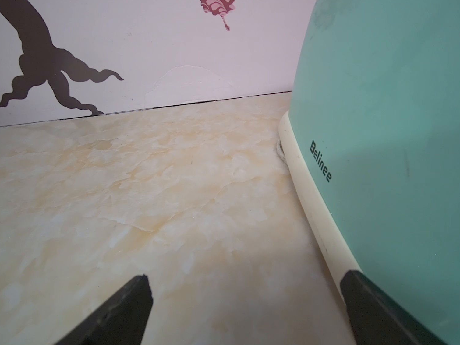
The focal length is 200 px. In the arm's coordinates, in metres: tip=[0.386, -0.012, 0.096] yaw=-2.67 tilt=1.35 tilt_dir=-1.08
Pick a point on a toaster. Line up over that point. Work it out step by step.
Toaster: pixel (437, 136)
Spot straight below the gripper: (255, 341)
Error right in the picture ≈ 0.087 m
Error up in the picture ≈ 0.039 m
Picture right, in the arm's axes = (cos(yaw), sin(yaw)) = (cos(-2.67), sin(-2.67)) = (-0.891, -0.454)
Picture up, in the arm's axes = (-sin(yaw), cos(yaw)) = (0.454, -0.891)
Move = error right × picture right + error up × picture up = 0.087 × (-0.891, -0.454) + 0.039 × (0.454, -0.891) = (-0.060, -0.074) m
Goal = tip + move = (0.386, -0.012) + (-0.060, -0.074) = (0.326, -0.086) m
Distance to move = √((-0.060)² + (-0.074)²) = 0.095 m
Already lined up (within 0.02 m)? 0.095 ≥ 0.02, so no
